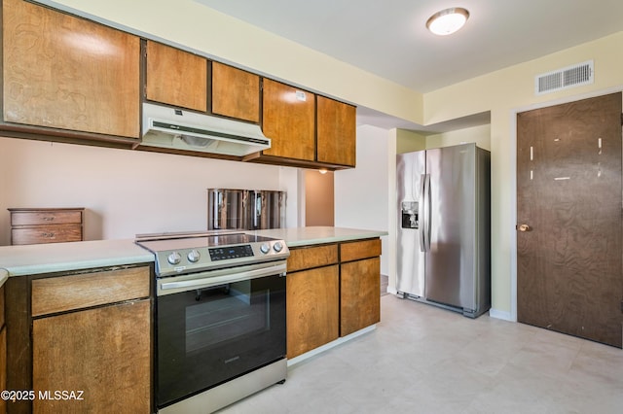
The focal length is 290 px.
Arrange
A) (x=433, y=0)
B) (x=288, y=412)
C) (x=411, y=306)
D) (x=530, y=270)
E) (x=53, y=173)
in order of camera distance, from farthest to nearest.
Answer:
(x=53, y=173), (x=411, y=306), (x=530, y=270), (x=433, y=0), (x=288, y=412)

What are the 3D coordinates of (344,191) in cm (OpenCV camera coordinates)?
(64, -30, 573)

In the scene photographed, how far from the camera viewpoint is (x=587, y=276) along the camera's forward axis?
2619 millimetres

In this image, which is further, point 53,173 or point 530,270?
point 53,173

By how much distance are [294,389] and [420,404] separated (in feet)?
2.59

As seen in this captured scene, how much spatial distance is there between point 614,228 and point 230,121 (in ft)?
10.9

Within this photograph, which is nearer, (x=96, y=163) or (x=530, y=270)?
(x=530, y=270)

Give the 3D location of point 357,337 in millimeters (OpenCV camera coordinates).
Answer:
(425, 1202, 2676)

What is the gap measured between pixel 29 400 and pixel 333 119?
2.78 meters

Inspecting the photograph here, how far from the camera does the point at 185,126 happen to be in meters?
1.91

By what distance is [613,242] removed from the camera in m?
2.48

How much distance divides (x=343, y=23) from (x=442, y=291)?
2.92 m

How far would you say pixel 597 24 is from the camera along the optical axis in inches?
91.4

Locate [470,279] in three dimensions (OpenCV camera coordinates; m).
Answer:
(1.70, 0.78, 3.12)

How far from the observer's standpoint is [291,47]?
8.42 feet

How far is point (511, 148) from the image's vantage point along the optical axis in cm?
307

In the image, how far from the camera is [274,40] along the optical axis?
96.8 inches

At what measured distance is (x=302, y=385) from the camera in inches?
77.6

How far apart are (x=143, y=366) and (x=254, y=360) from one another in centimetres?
64

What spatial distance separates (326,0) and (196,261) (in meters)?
1.95

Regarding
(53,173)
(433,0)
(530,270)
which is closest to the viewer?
(433,0)

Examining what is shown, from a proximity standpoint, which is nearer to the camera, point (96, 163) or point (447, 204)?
point (447, 204)

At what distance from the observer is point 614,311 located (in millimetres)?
2475
